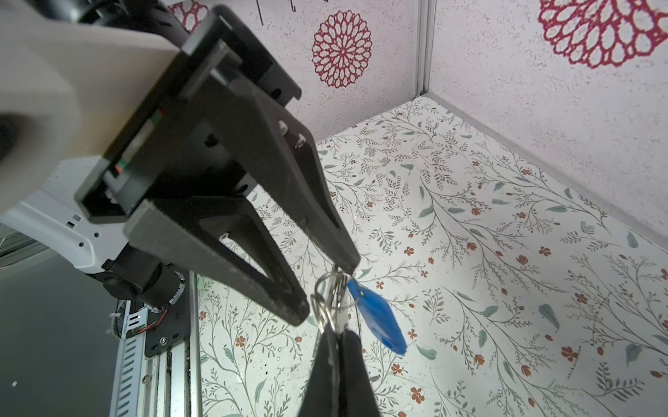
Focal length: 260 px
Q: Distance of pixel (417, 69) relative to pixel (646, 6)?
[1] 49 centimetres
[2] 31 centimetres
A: [1]
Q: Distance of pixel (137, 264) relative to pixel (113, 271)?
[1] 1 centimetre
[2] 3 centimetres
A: [2]
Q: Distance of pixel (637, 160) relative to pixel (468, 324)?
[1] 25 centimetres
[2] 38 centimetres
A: [2]
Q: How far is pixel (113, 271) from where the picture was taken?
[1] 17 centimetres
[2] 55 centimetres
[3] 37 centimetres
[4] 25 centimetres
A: [3]
